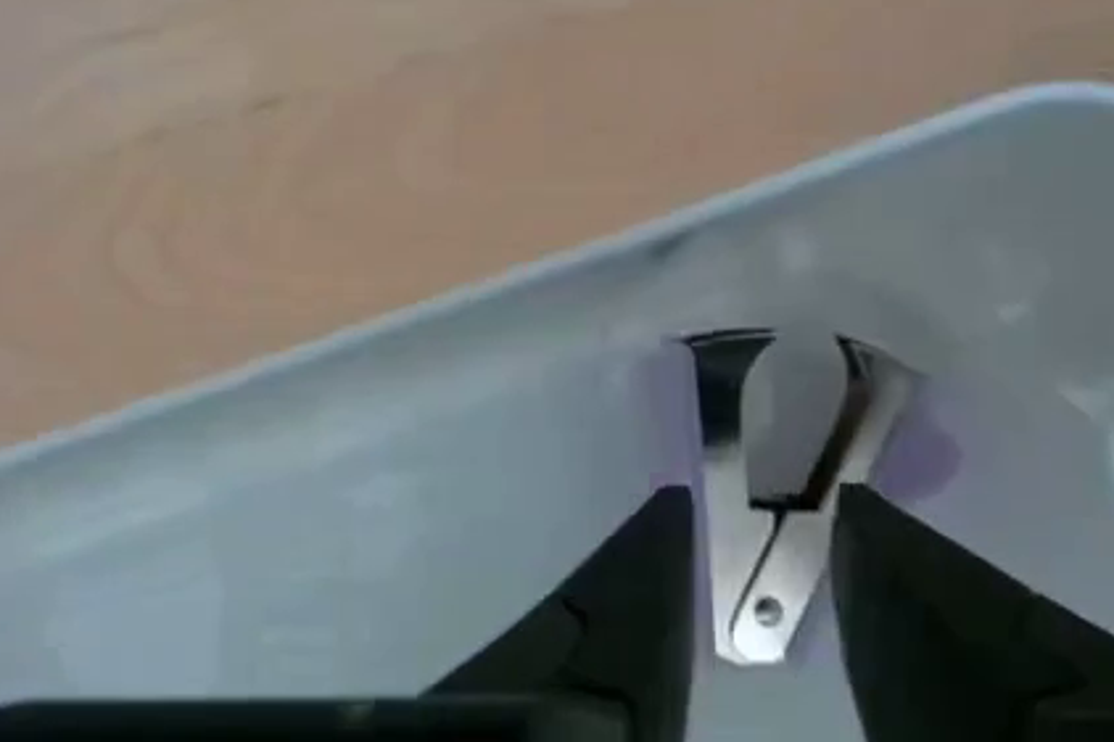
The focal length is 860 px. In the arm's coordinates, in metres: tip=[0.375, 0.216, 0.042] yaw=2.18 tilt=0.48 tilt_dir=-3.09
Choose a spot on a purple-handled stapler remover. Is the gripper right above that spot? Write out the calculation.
Purple-handled stapler remover: at (782, 476)
Spot straight below the gripper: (674, 486)
Offset right in the image ≈ 0.018 m
Offset up in the image ≈ 0.001 m
Image right, in the arm's axes = (cos(yaw), sin(yaw)) = (cos(2.18), sin(2.18)) = (-0.572, 0.820)
Image up, in the arm's axes = (-sin(yaw), cos(yaw)) = (-0.820, -0.572)
Move = offset right × image right + offset up × image up = 0.018 × (-0.572, 0.820) + 0.001 × (-0.820, -0.572) = (-0.011, 0.014) m
New position = tip + move = (0.375, 0.216) + (-0.011, 0.014) = (0.364, 0.230) m
Length of the move = √((-0.011)² + 0.014²) = 0.018 m
Lined up (within 0.02 m)? 0.018 < 0.02, so yes
